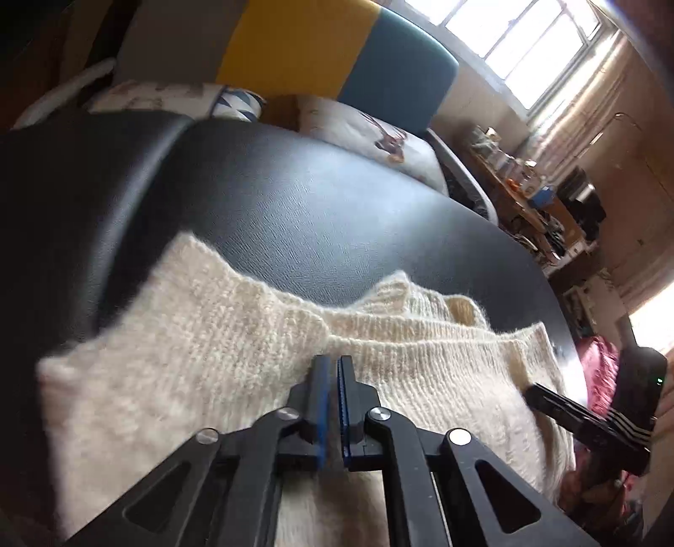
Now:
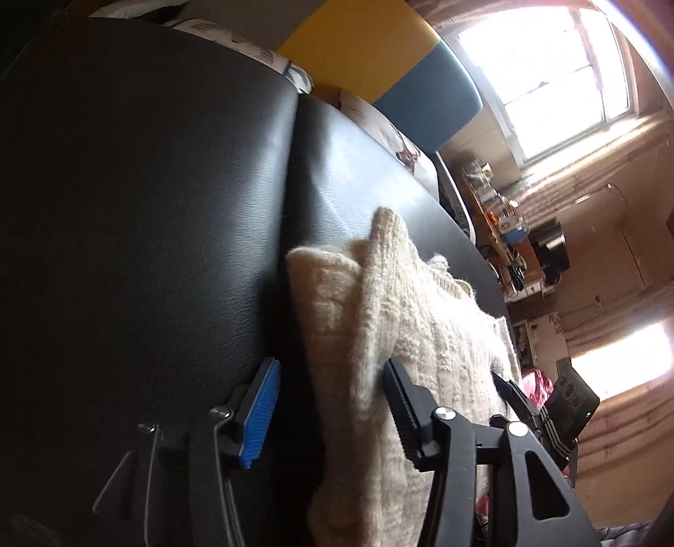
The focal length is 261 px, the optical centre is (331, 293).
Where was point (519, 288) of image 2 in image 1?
[562, 254]
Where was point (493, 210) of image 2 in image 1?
[511, 176]
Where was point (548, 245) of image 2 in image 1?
[578, 198]
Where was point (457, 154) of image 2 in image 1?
[455, 126]
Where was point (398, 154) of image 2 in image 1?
[378, 143]
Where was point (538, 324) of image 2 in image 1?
[589, 286]
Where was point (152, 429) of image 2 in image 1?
on the gripper
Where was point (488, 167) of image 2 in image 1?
[492, 131]
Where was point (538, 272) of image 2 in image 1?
[577, 230]
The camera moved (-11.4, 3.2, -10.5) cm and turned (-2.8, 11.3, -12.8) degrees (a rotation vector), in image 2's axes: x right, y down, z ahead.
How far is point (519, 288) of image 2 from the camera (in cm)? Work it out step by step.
Same point in image 1: (562, 254)
Lens distortion: too large to triangulate
Depth by eye ≈ 165.6 cm
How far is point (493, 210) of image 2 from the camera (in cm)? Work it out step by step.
Same point in image 1: (511, 176)
Lens distortion: too large to triangulate
Depth by eye ≈ 122.4 cm
